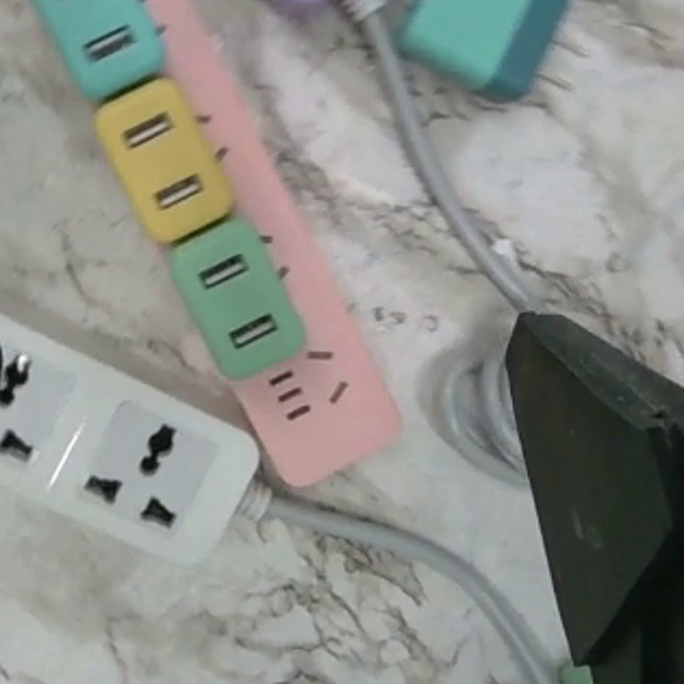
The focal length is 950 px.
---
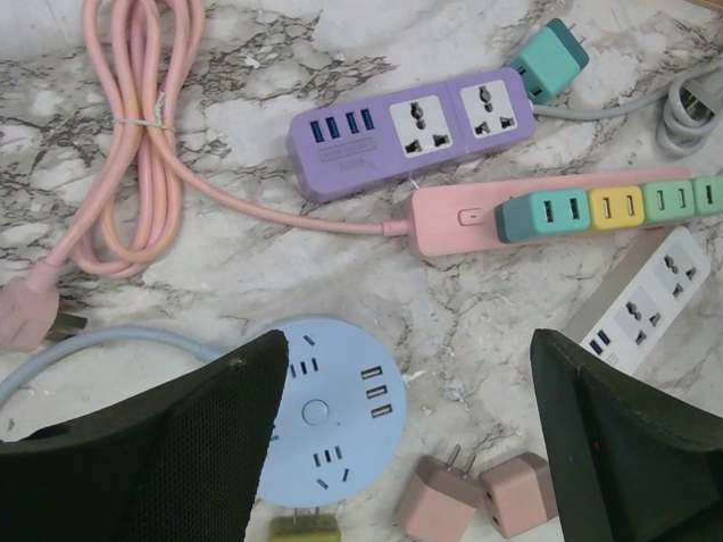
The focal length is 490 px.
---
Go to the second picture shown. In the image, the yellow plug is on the right.
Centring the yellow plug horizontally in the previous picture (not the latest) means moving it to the right.
